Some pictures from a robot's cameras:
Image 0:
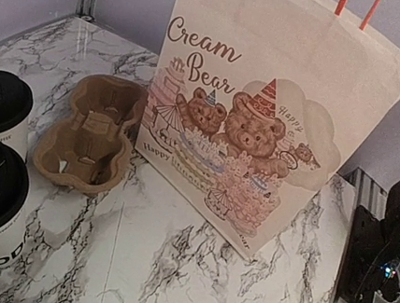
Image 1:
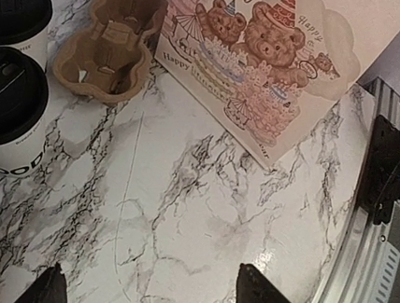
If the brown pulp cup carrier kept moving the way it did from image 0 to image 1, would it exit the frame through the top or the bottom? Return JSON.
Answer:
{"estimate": "the top"}
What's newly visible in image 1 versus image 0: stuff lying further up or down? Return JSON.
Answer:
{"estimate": "down"}
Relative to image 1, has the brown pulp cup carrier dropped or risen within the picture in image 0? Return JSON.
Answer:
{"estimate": "dropped"}
